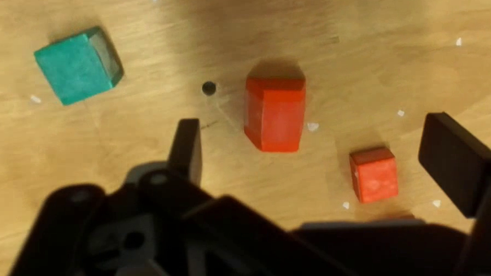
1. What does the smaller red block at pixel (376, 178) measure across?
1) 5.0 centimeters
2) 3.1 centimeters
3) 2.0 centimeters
2)
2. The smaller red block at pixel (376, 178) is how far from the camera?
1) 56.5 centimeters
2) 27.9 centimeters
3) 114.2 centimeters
2)
